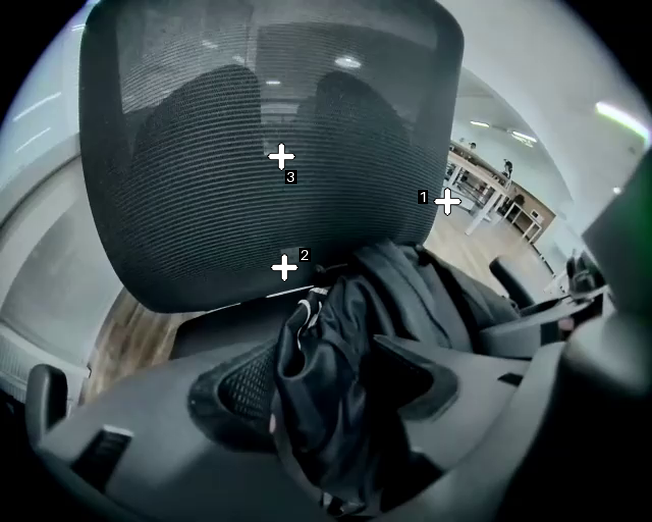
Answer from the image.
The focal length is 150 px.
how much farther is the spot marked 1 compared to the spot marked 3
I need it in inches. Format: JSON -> {"value_in": 80.8}
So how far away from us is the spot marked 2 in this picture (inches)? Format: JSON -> {"value_in": 7.6}
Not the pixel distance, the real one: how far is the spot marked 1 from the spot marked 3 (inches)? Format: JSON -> {"value_in": 122.7}
